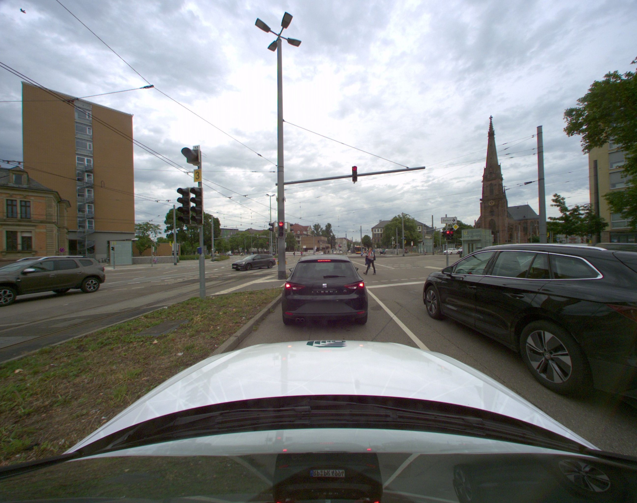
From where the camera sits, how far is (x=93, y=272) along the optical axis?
428 inches

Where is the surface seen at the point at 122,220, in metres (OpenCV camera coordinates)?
(-50.93, -7.41, 60.55)

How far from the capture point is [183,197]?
7238mm

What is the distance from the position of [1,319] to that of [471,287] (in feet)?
36.0

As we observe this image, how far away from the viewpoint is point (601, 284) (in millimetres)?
2253

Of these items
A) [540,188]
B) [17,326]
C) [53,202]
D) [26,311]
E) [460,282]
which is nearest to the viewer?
[460,282]

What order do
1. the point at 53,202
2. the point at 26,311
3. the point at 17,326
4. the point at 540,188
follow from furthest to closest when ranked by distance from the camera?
the point at 53,202 > the point at 540,188 > the point at 26,311 > the point at 17,326

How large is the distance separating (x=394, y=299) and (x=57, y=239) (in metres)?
55.1

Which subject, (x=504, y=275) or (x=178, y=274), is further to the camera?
(x=178, y=274)

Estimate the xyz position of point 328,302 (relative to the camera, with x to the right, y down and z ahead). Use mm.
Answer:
(102, 932, 4315)

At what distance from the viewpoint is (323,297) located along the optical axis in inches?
171

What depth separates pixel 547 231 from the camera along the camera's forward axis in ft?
56.9

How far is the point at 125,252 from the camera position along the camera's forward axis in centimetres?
4134

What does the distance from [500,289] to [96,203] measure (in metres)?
79.2

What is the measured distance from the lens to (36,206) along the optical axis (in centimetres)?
3278

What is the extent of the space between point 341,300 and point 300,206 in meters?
25.0

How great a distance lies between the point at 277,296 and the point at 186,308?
8.03 ft

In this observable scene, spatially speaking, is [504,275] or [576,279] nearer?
[576,279]

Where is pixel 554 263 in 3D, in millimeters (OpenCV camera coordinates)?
(2696, 152, 2775)

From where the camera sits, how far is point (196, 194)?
706 cm

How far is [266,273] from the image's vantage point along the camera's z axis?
59.7 feet

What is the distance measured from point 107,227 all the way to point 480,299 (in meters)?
78.1

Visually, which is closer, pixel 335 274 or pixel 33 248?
pixel 335 274
